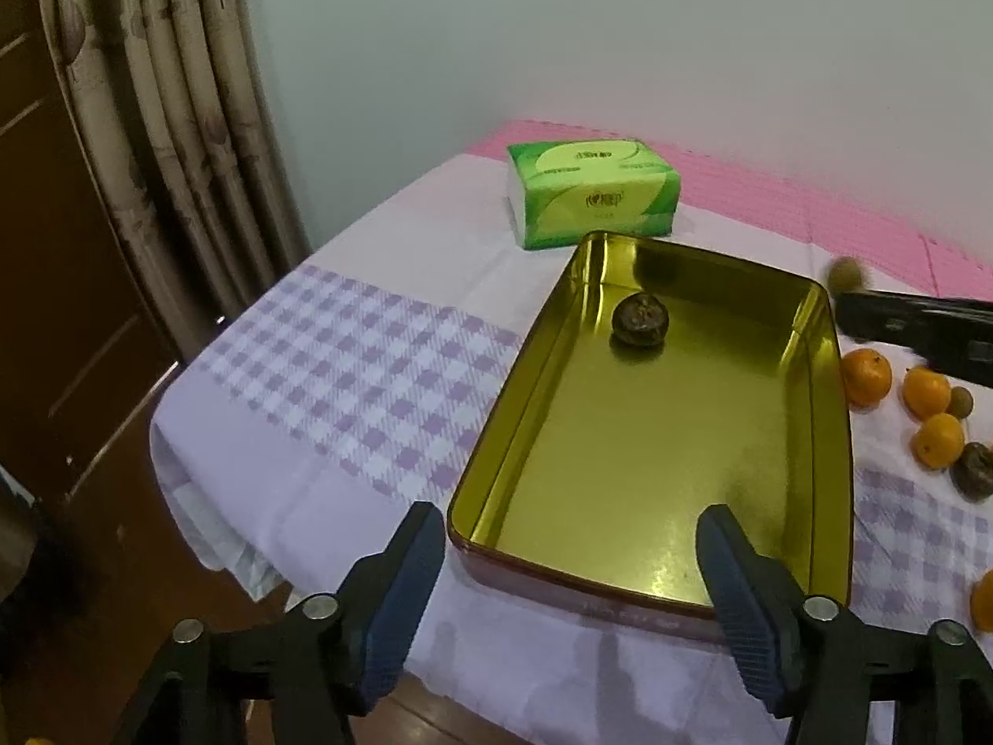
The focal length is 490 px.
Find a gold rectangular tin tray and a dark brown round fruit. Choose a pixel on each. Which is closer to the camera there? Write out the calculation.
Gold rectangular tin tray: at (603, 449), depth ≈ 26.7 cm
Dark brown round fruit: at (642, 322), depth ≈ 30.9 cm
Comparison: 26.7 < 30.9
Closer: gold rectangular tin tray
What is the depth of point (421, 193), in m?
0.464
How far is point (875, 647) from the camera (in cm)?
6.2
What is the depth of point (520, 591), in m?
0.207
